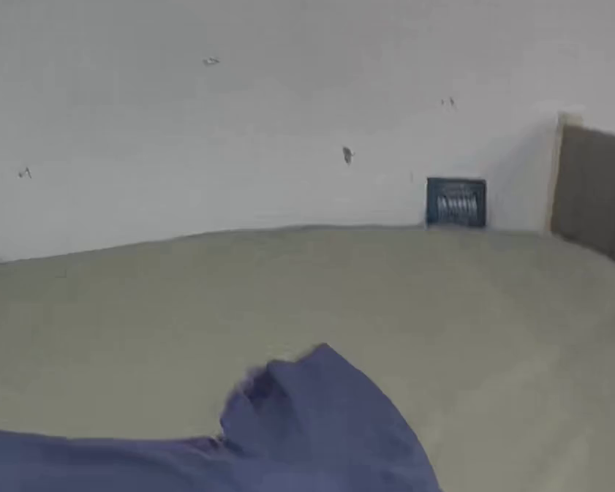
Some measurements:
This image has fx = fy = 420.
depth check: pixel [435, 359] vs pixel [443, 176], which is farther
pixel [443, 176]
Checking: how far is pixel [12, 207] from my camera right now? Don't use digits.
one hundred sixteen centimetres
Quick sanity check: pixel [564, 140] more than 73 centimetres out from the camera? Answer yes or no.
yes
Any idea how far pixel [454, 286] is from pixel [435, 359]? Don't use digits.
twenty-four centimetres
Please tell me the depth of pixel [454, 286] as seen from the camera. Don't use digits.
seventy centimetres
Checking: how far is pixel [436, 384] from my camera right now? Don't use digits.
forty-five centimetres
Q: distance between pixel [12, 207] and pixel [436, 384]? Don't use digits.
one hundred thirty-five centimetres
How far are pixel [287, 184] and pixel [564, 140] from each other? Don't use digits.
seventy-seven centimetres
